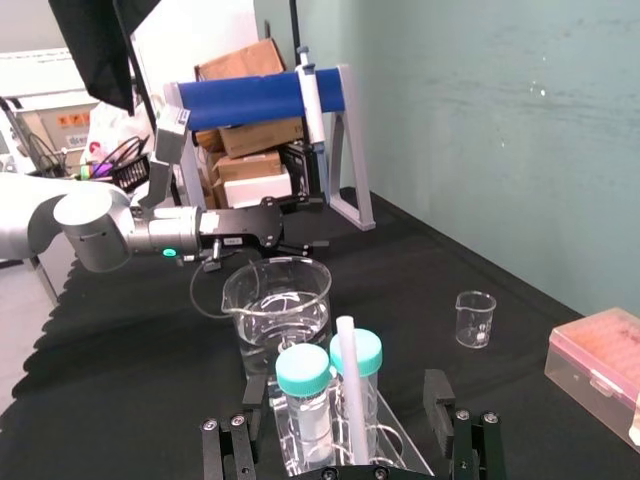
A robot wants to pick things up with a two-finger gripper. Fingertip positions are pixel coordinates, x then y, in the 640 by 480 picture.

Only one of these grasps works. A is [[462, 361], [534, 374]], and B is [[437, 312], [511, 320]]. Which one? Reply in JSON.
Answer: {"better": "B", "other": "misses"}

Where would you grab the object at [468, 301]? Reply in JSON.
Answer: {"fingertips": [[444, 318], [502, 328]]}

